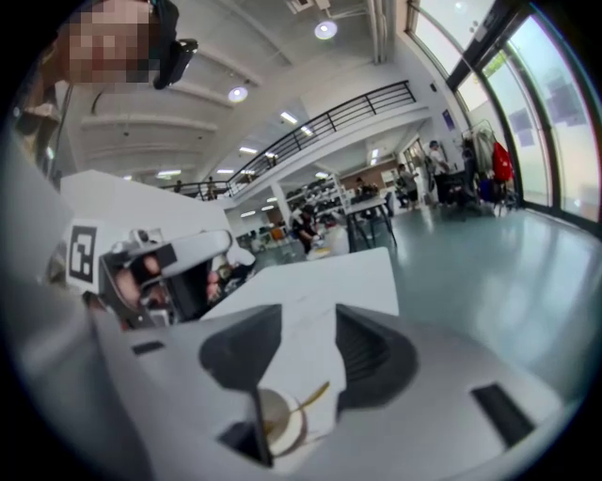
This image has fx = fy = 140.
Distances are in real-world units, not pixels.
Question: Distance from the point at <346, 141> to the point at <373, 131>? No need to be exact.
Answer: 0.8 m.

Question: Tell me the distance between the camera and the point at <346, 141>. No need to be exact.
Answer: 3.3 m.

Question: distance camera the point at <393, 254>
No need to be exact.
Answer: 1.8 m.

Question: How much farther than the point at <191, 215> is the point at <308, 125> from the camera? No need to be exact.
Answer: 1.3 m.

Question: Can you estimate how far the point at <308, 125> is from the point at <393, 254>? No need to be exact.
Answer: 4.9 m.

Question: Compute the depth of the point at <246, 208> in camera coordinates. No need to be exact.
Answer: 7.4 m.

